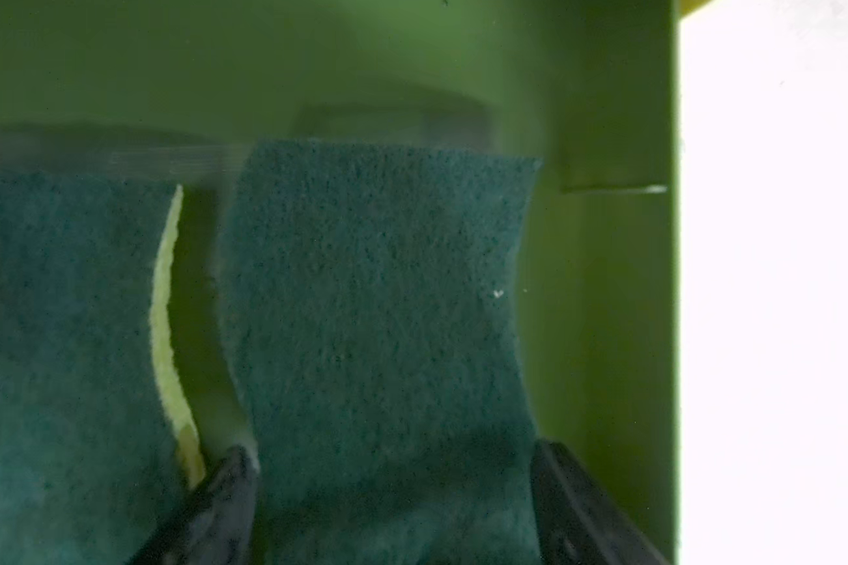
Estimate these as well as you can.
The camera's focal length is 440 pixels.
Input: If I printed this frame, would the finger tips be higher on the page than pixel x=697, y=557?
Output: yes
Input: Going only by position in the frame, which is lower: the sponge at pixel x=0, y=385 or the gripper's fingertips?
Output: the gripper's fingertips
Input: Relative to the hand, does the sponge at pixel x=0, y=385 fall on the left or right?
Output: left
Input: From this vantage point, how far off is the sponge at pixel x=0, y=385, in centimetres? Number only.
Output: 8.8
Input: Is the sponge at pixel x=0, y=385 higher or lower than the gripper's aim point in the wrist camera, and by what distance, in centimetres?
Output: 2.1 up
